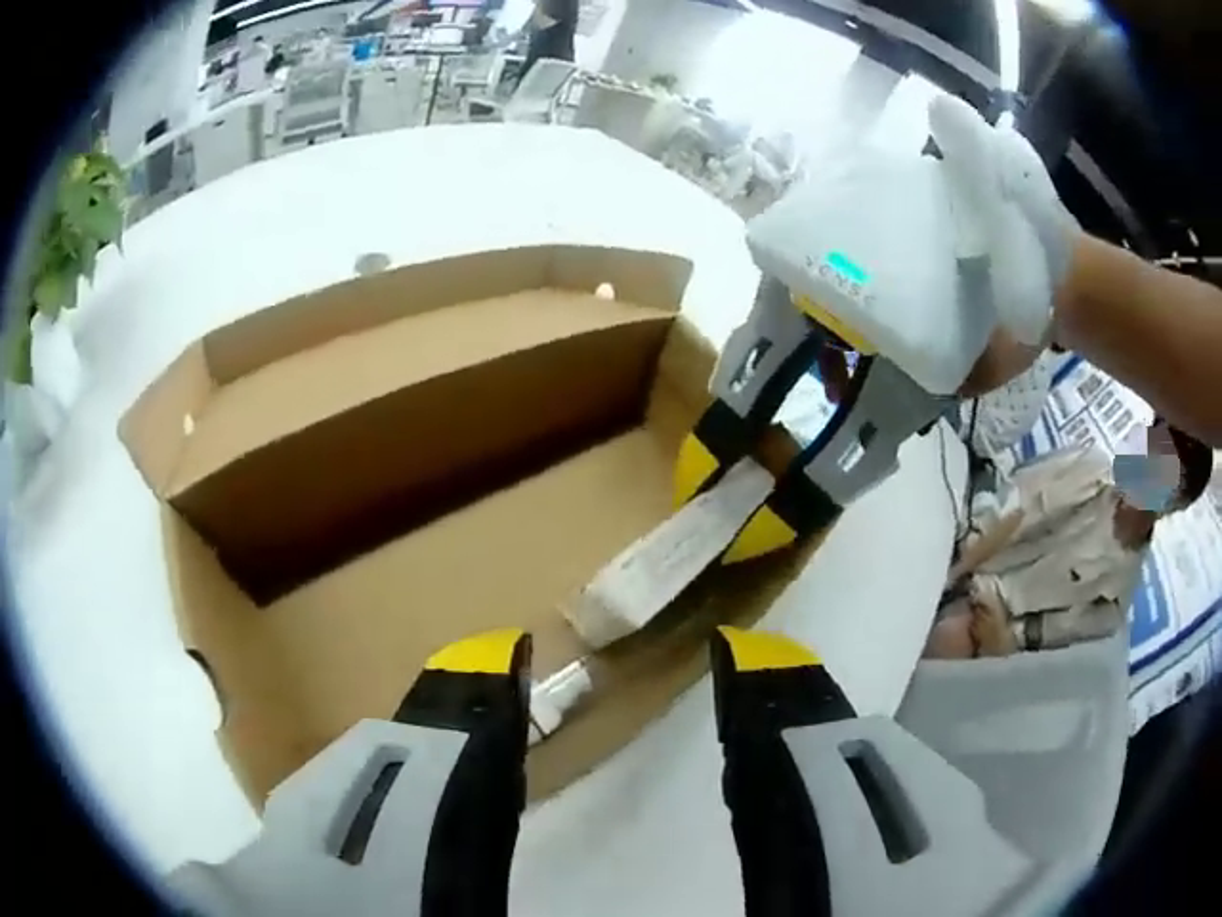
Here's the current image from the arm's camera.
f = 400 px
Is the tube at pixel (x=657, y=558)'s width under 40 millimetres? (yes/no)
yes
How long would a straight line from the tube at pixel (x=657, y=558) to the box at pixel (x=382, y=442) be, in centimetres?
13.2 centimetres
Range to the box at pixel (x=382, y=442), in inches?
6.3 inches
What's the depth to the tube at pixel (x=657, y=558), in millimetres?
160 millimetres
